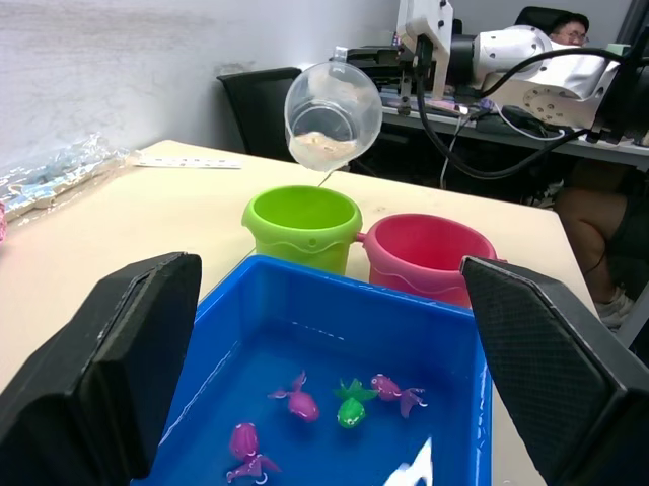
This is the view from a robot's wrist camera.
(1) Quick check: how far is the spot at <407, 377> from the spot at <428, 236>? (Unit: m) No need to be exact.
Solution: 0.16
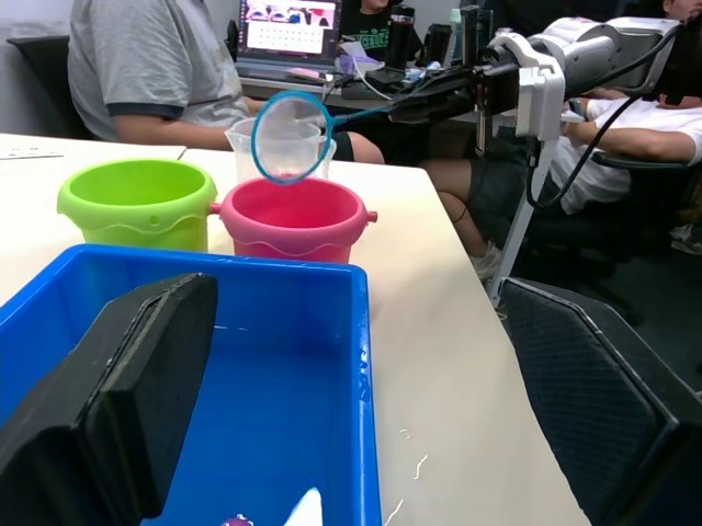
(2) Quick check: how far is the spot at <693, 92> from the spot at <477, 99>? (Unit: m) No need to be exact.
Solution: 0.19
